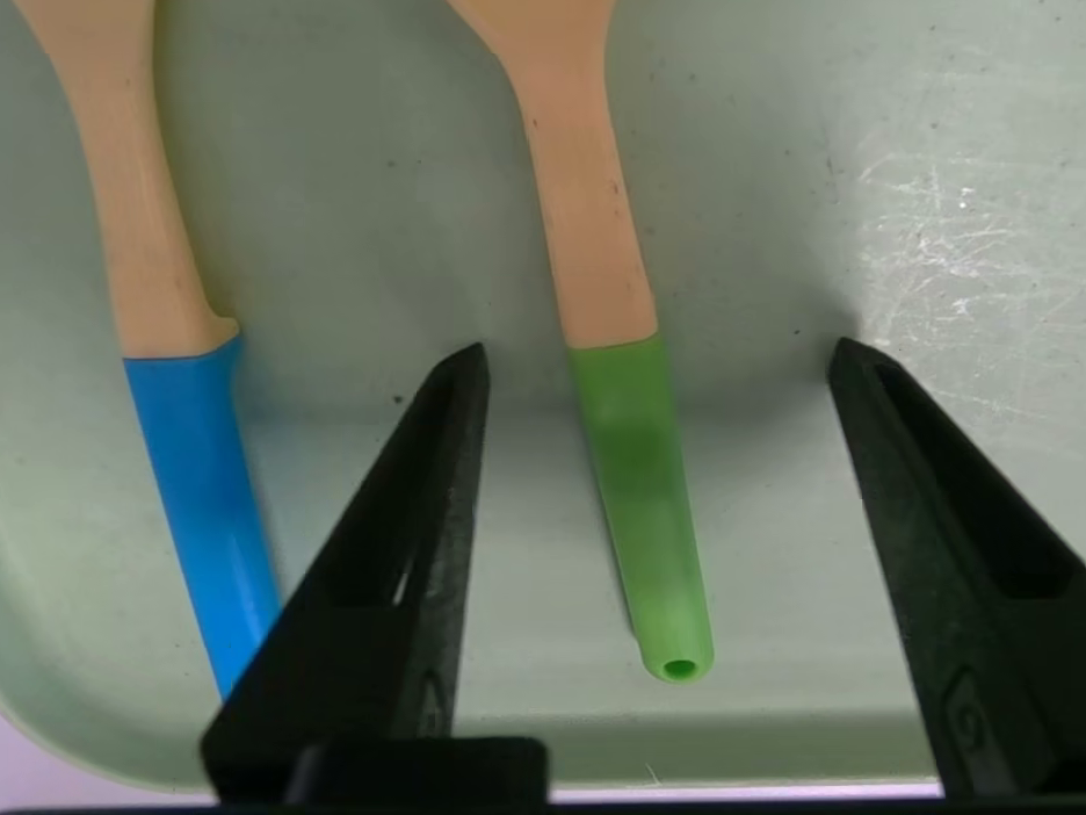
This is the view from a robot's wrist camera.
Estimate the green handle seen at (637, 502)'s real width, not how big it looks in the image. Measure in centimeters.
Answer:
1.4 cm.
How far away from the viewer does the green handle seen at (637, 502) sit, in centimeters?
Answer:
11.7 cm.
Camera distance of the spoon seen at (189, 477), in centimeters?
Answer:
11.4 cm.
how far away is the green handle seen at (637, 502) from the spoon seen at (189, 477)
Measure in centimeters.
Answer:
6.9 cm.
